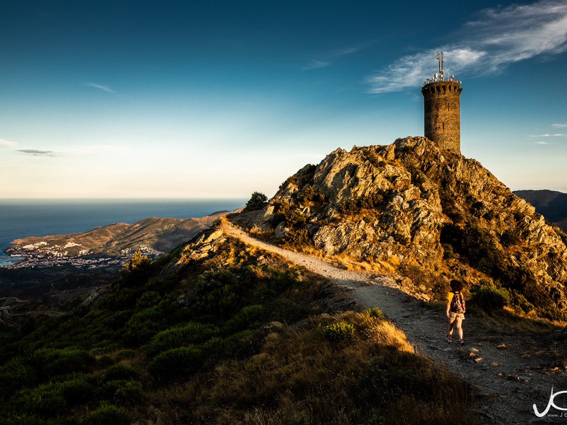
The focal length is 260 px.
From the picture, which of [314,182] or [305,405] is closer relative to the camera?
[305,405]

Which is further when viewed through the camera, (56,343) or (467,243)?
(467,243)

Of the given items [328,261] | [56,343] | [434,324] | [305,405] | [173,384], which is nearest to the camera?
[305,405]

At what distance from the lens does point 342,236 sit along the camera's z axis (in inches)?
942

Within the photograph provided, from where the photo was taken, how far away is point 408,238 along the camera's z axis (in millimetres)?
24174

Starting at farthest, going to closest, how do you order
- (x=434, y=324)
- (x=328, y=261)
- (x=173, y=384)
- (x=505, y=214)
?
(x=505, y=214) > (x=328, y=261) > (x=434, y=324) > (x=173, y=384)

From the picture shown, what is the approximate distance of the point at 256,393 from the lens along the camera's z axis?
6.40 m

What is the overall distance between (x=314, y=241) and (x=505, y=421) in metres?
20.0

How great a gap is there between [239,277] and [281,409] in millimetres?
13286

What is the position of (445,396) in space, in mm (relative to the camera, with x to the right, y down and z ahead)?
(3060, 3467, 4818)

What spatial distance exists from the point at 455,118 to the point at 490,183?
11.9m

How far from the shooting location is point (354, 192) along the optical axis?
28.3 metres

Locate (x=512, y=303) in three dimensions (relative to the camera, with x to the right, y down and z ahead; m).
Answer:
(11.78, 4.71, 13.02)

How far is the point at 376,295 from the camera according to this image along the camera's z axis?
14.5 metres

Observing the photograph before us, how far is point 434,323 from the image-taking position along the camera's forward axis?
396 inches

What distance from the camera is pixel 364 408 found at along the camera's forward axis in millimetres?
5041

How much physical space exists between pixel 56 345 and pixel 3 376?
5857mm

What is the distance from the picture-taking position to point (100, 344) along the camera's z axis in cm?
1318

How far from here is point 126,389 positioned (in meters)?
7.39

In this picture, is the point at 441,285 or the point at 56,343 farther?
the point at 441,285

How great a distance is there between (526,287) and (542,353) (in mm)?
22608

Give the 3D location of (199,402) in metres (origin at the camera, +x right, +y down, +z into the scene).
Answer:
(-2.13, 4.86, 6.81)

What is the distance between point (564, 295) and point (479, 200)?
12571mm
